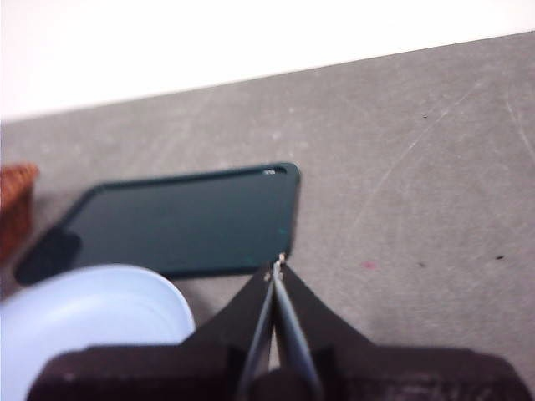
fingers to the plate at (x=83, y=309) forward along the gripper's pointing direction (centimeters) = 14.9
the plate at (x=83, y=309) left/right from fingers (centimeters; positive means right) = -15.5
